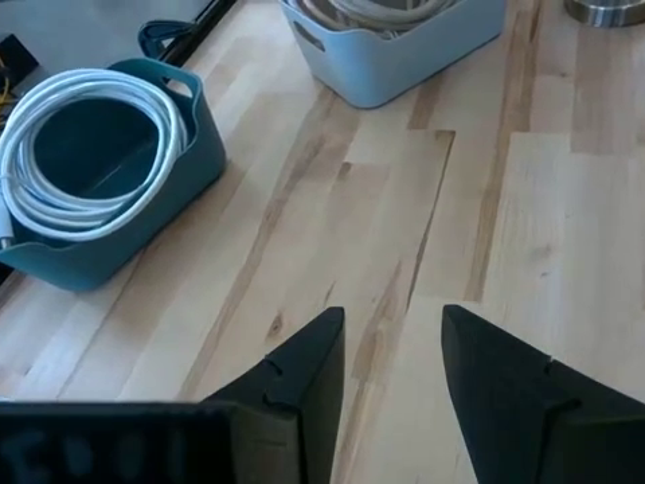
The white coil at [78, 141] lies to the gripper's left.
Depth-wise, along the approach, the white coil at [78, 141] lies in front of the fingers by 32.2 cm.
